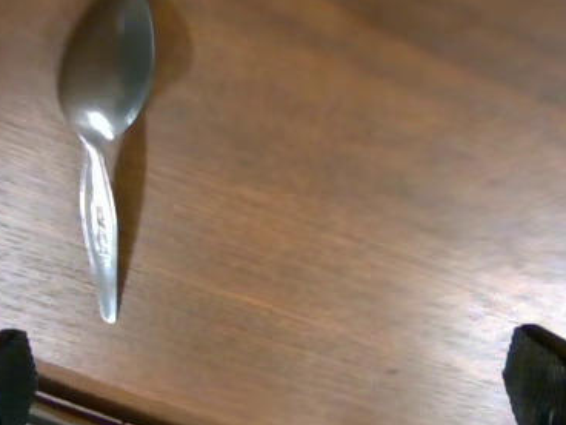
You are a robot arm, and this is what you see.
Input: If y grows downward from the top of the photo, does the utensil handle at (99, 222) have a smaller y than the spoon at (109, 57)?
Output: no
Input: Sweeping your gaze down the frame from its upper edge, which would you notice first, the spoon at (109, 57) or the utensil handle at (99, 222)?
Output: the spoon
